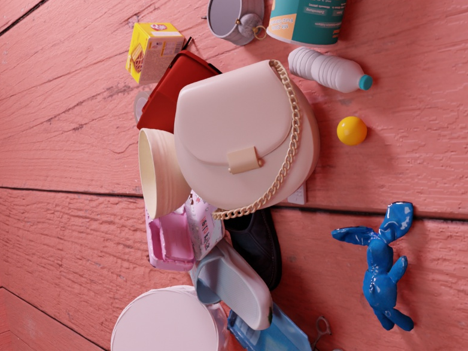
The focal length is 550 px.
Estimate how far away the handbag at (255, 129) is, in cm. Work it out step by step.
Edges: (178, 164), (316, 119)
True size ≈ 21.9 cm
Size in the image = √((316 - 178)² + (164 - 119)²) = 145 px
Distance from the camera = focal length × true size / size in the image = 550 × 21.9 / 145 = 83.1 cm
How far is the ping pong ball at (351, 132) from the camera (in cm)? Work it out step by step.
Edges: (336, 131), (367, 131)
True size ≈ 4.2 cm
Size in the image = 367 - 336 = 31 px
Distance from the camera = focal length × true size / size in the image = 550 × 4.2 / 31 = 74.5 cm
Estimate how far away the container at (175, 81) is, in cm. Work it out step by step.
Edges: (198, 56), (138, 129)
True size ≈ 17.1 cm
Size in the image = √((198 - 138)² + (129 - 56)²) = 94 px
Distance from the camera = focal length × true size / size in the image = 550 × 17.1 / 94 = 100.1 cm
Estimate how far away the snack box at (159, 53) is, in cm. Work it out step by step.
Edges: (155, 23), (155, 83)
True size ≈ 11.9 cm
Size in the image = 83 - 23 = 60 px
Distance from the camera = focal length × true size / size in the image = 550 × 11.9 / 60 = 109.1 cm
